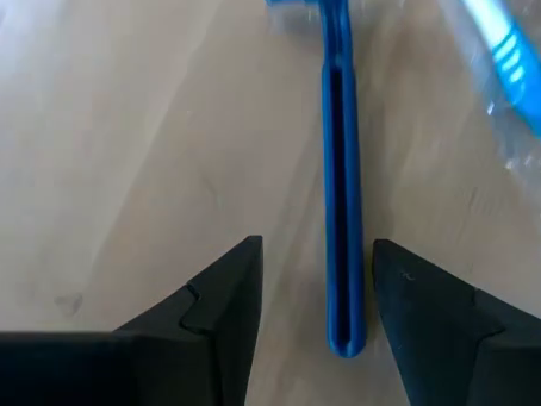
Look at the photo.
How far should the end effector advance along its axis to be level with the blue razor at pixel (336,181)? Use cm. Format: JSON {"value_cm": 1.1}
